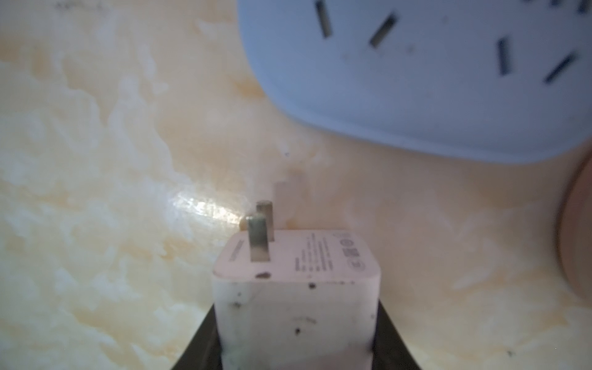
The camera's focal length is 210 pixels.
How far away does the spot at pixel (x=171, y=130) sit from the point where this was shot, in inches?
=> 3.3
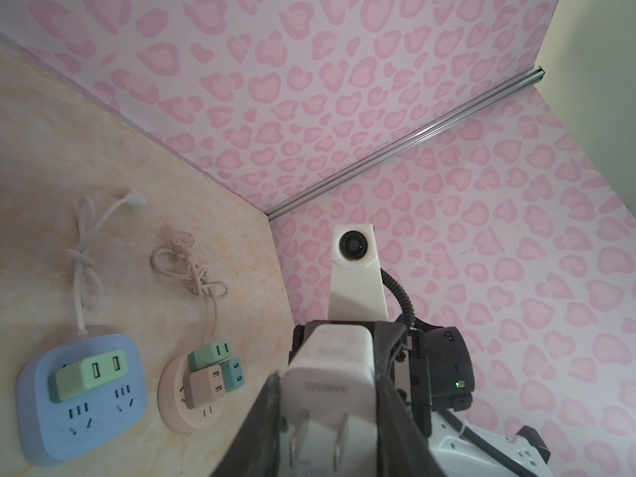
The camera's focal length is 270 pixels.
How far away does the spot at pixel (x=249, y=136) sit from the point where this was shot, in inches?
=> 26.6
